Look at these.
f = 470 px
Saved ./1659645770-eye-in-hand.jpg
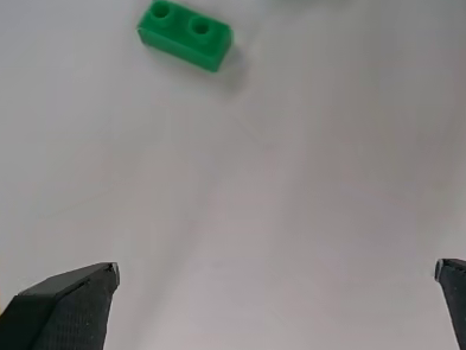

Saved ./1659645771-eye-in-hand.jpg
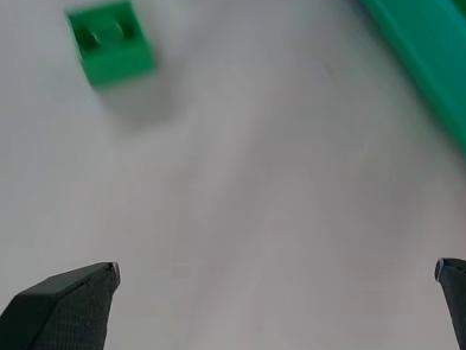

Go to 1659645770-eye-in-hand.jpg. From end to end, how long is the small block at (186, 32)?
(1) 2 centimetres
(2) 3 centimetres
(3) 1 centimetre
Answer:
(2) 3 centimetres
